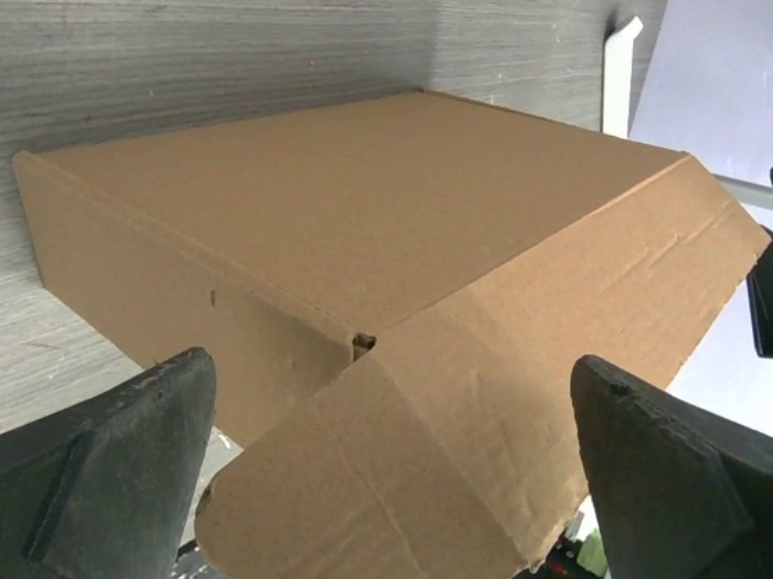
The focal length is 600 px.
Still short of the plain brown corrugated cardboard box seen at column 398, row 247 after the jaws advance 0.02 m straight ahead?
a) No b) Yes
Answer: b
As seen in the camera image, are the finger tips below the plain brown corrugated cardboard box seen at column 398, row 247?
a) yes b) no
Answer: a
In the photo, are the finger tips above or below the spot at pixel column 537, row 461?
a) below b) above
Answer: b
